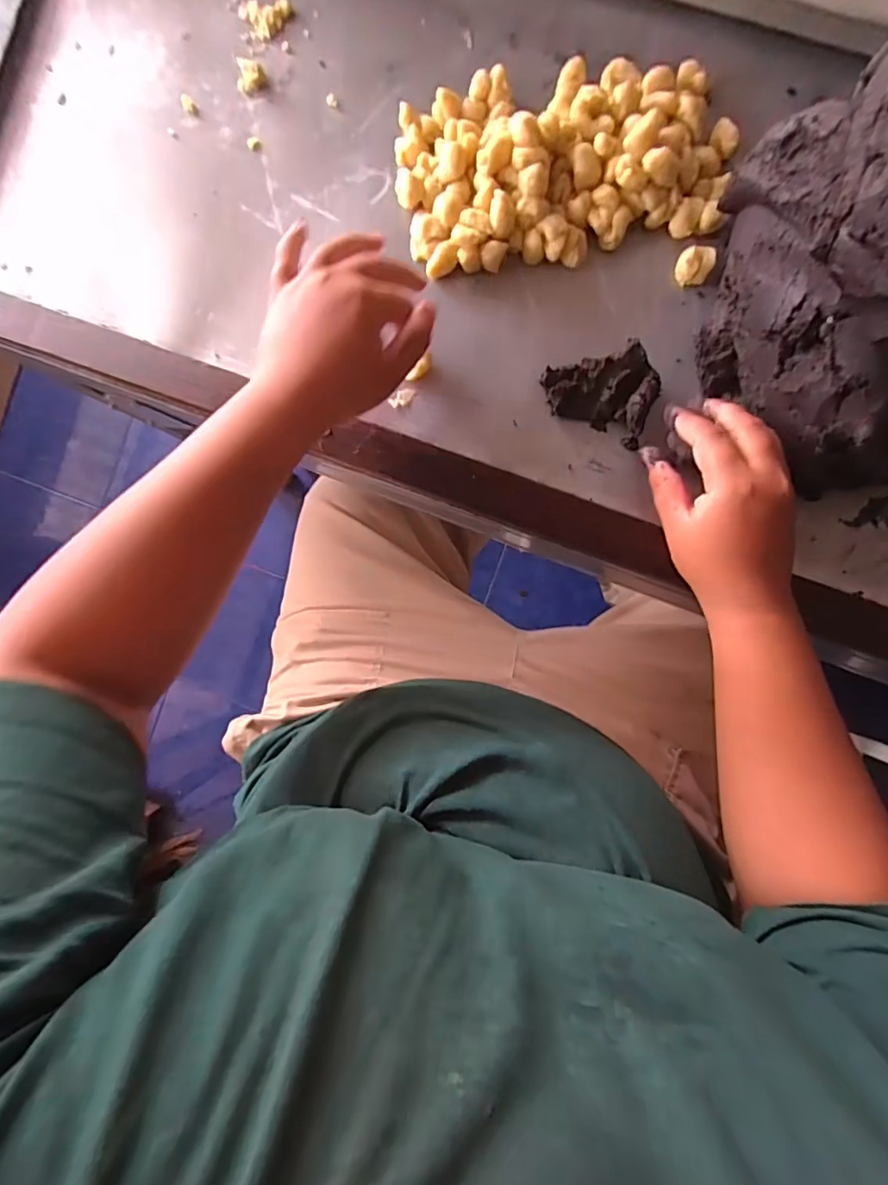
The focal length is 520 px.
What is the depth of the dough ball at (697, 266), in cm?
40.2
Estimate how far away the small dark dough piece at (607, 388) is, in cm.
40.0
